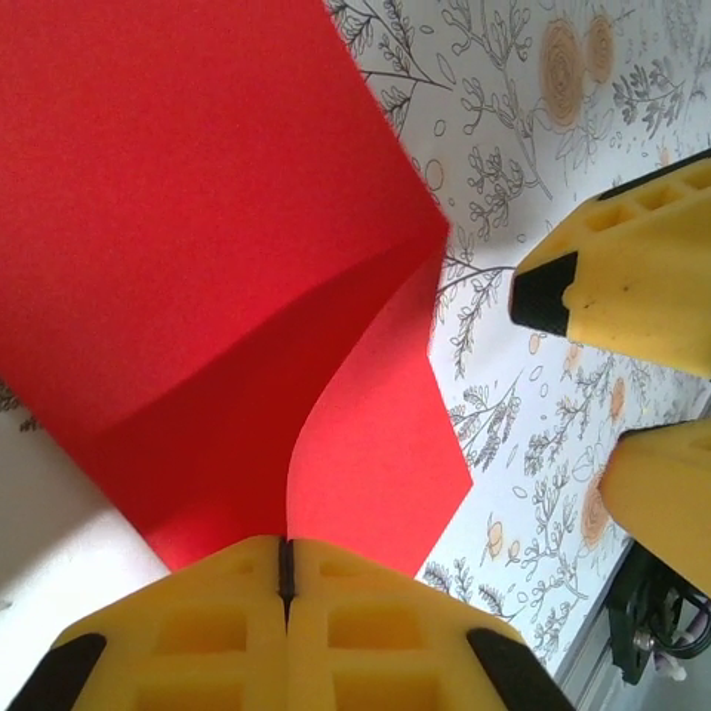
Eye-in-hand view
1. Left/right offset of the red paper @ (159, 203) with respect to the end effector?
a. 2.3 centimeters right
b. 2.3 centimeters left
b
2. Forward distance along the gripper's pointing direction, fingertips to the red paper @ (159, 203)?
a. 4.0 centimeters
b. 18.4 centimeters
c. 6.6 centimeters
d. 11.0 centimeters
a
